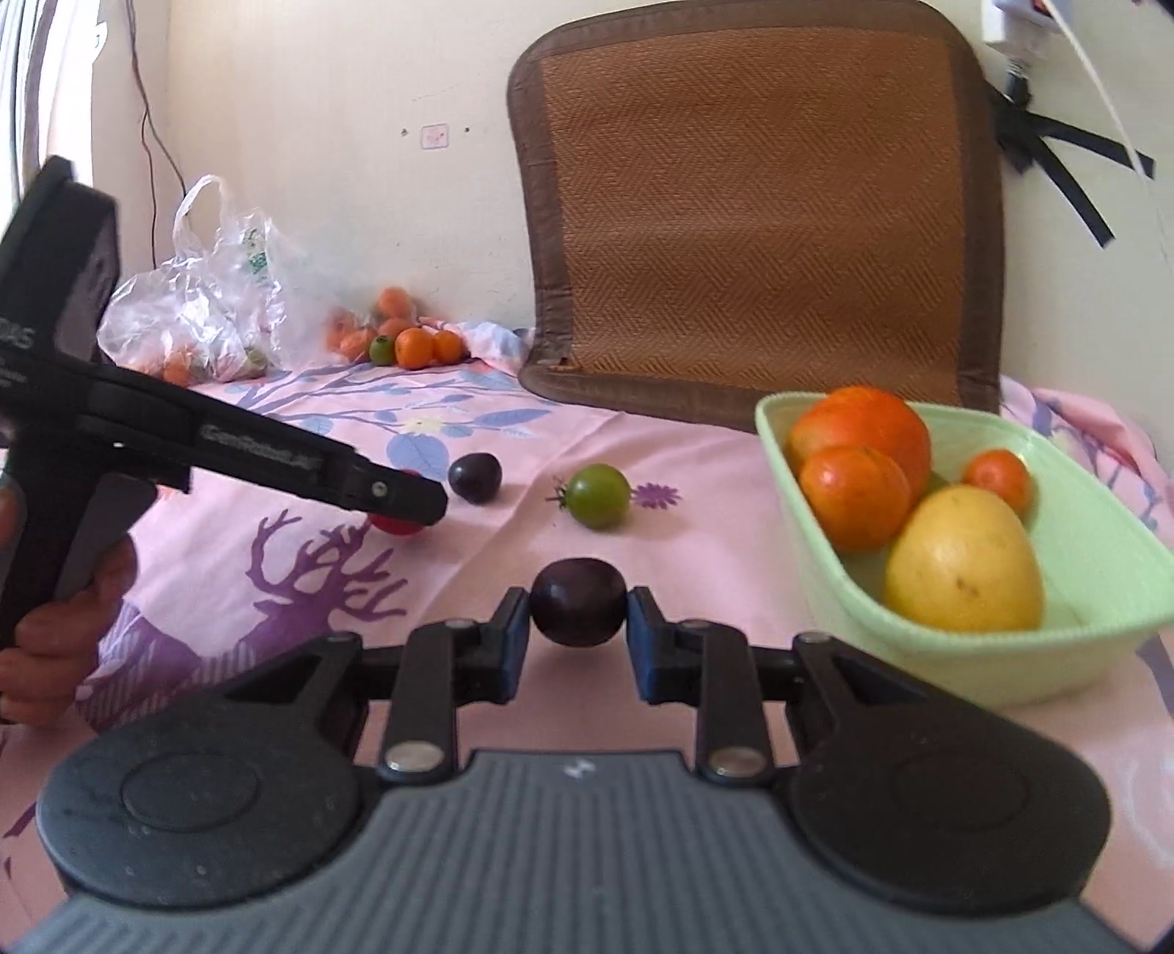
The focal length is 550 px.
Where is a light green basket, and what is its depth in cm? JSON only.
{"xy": [1017, 664], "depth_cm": 10.8}
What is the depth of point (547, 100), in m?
0.380
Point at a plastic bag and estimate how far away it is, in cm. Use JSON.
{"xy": [242, 306], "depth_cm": 47.3}
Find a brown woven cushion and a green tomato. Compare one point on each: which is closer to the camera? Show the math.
Brown woven cushion: pixel (764, 200), depth ≈ 35.1 cm
Green tomato: pixel (596, 494), depth ≈ 23.7 cm
Depths: 23.7 < 35.1
Answer: green tomato
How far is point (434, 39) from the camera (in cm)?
39.4
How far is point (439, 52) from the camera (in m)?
0.400
